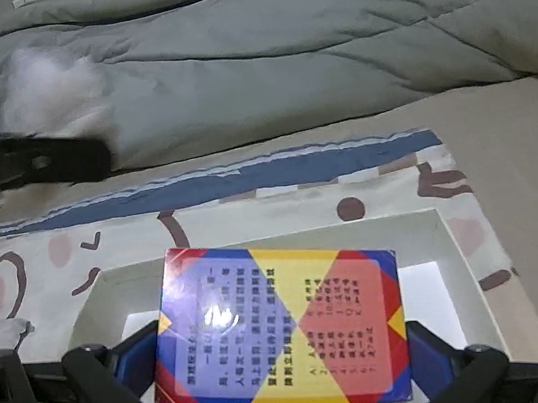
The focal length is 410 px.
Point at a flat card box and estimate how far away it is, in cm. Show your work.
Position in the image: (283, 328)
Edge pixels: (157, 329), (405, 331)
Span in pixels = √((405 - 157)² + (331 - 329)²) = 248 px
True span ≈ 7.7 cm
Distance from the camera = focal length × true span / span in pixels = 410 × 7.7 / 248 = 12.7 cm
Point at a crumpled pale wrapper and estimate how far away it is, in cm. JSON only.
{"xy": [5, 331], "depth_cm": 32.8}
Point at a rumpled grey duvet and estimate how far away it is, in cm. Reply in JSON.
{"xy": [336, 23], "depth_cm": 51.0}
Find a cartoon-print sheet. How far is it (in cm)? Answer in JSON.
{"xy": [19, 261], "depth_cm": 39.2}
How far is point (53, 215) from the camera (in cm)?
50.8
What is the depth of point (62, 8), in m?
0.688
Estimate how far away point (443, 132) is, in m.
0.457
